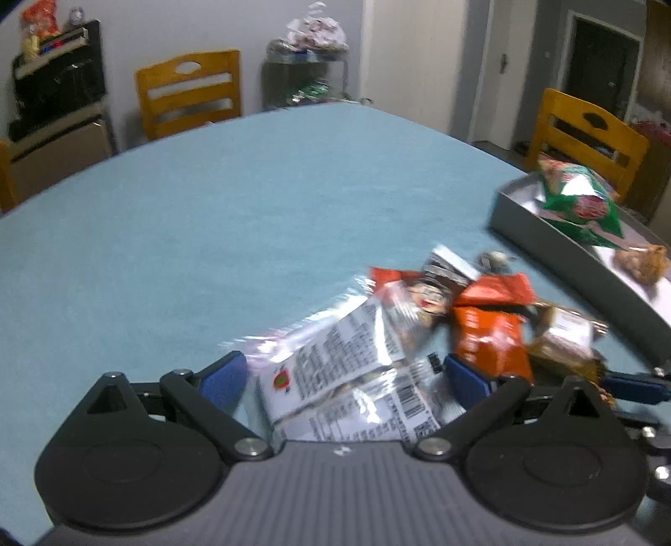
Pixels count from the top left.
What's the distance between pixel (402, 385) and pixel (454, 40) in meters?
2.45 m
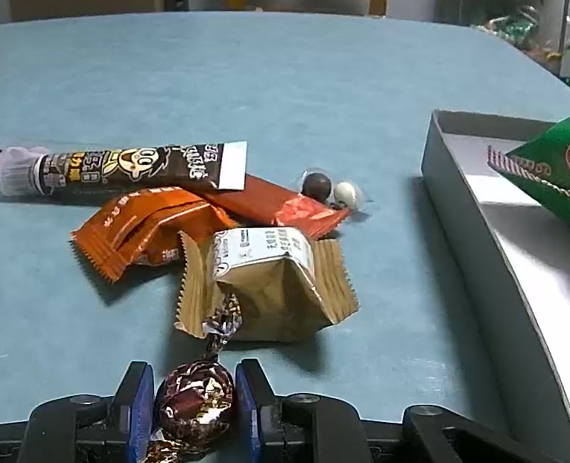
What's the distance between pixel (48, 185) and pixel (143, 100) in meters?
0.16 m
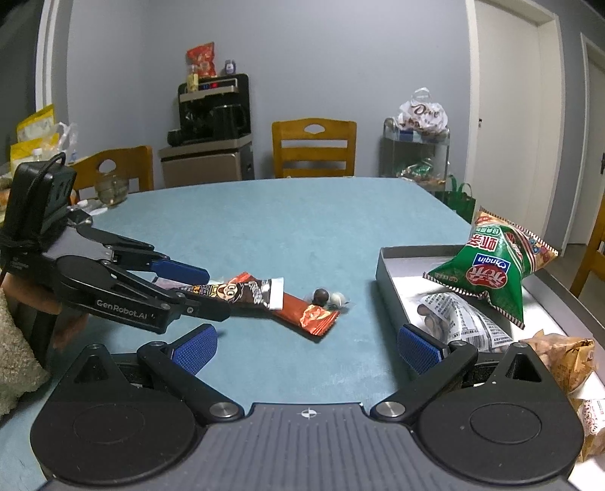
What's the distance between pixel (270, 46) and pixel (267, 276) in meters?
1.50 m
